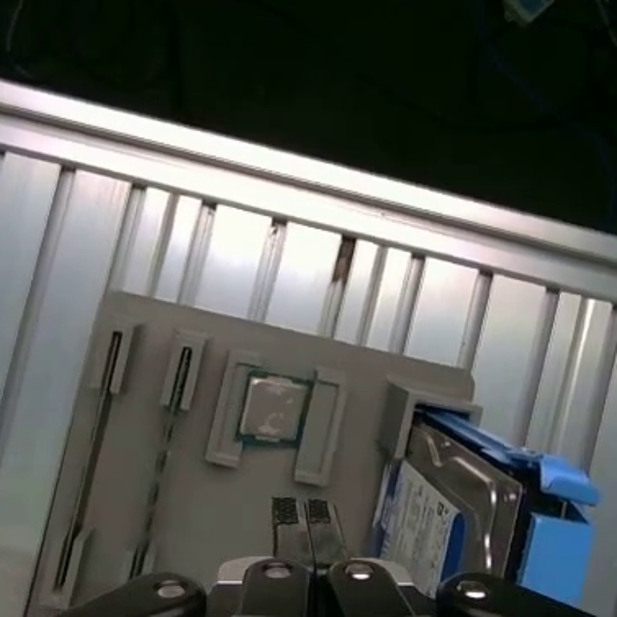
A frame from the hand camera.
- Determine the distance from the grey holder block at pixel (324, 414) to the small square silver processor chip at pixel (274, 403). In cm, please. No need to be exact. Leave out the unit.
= 3
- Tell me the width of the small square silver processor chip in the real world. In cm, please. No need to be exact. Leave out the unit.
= 3
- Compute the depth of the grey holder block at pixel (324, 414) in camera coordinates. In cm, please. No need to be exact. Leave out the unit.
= 34
